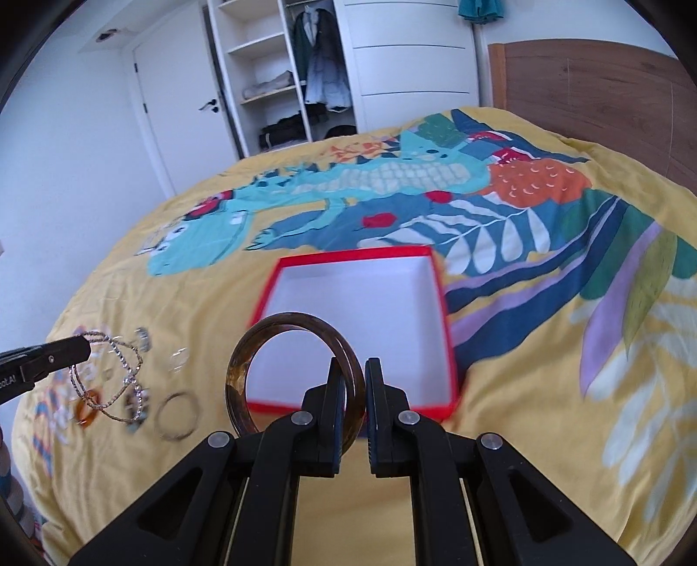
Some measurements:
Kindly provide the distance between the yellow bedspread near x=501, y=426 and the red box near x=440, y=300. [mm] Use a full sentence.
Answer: The distance separating the yellow bedspread near x=501, y=426 and the red box near x=440, y=300 is roughly 140 millimetres.
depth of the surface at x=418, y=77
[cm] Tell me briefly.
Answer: The surface at x=418, y=77 sits 105.8 centimetres from the camera.
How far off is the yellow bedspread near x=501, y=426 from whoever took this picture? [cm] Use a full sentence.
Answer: The distance from the camera to the yellow bedspread near x=501, y=426 is 17.9 centimetres.
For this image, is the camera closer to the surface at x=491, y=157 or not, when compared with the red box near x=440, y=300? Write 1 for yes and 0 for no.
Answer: 0
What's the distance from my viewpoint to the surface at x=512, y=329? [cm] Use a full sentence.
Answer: The distance from the camera to the surface at x=512, y=329 is 23.9 centimetres.
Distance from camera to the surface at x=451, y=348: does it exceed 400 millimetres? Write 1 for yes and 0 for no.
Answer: 0
